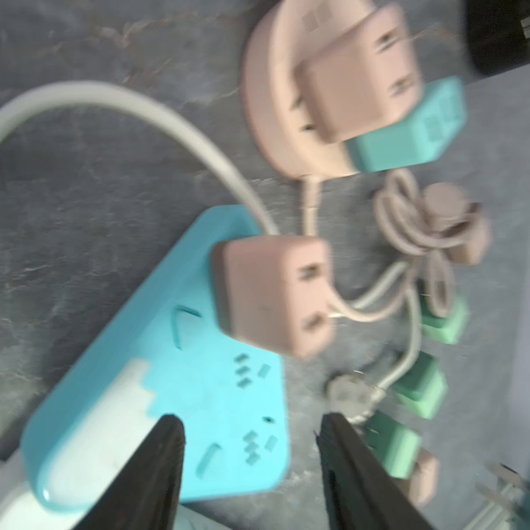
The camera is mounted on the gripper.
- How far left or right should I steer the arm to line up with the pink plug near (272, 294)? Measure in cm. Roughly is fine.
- 1 centimeter right
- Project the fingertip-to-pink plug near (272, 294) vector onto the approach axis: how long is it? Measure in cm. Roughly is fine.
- 3 centimeters
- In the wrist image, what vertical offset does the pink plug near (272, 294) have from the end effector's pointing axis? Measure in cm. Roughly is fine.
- 3 centimeters up
